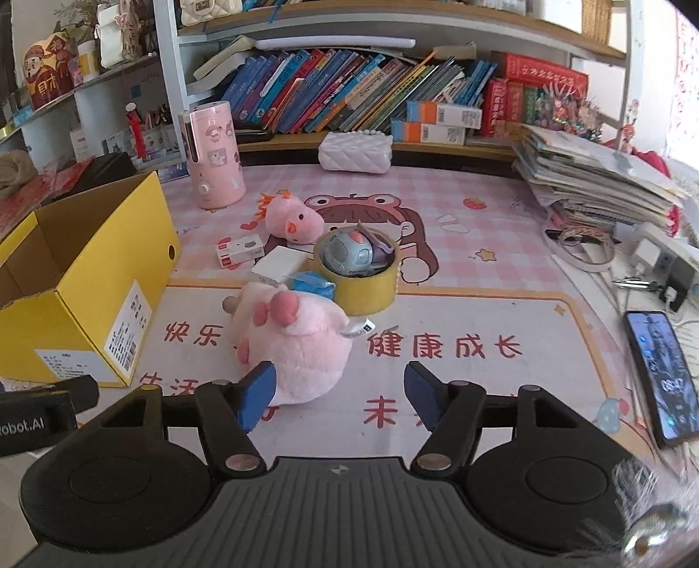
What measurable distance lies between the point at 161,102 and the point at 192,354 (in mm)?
929

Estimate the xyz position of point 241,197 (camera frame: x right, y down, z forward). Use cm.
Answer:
(-15.4, -15.0, 49.9)

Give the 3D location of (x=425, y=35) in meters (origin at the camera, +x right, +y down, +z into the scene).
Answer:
(0.211, -0.608, 0.579)

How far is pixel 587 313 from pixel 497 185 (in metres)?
0.319

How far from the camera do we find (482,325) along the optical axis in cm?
27.6

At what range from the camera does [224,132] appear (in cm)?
41.6

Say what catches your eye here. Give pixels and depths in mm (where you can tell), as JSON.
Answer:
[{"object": "white quilted pouch", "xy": [354, 146], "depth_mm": 511}, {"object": "yellow tape roll", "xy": [362, 284], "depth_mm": 275}, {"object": "small pink plush", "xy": [292, 218], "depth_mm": 362}, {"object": "small red-white box", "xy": [240, 251], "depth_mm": 359}, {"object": "phone", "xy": [659, 372]}, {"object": "pink cylinder appliance", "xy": [214, 159], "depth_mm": 428}]

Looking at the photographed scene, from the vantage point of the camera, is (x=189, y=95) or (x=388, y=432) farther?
(x=189, y=95)

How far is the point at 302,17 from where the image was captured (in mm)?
493

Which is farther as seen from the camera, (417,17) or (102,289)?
(417,17)

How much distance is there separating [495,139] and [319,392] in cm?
61.8

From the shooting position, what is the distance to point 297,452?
0.201 metres

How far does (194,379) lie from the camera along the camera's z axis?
24.8cm

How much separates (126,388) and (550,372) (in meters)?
0.370

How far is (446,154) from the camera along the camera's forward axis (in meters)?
0.562

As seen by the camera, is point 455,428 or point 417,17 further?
point 417,17

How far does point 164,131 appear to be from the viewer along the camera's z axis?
747 mm

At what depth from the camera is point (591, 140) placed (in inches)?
18.80
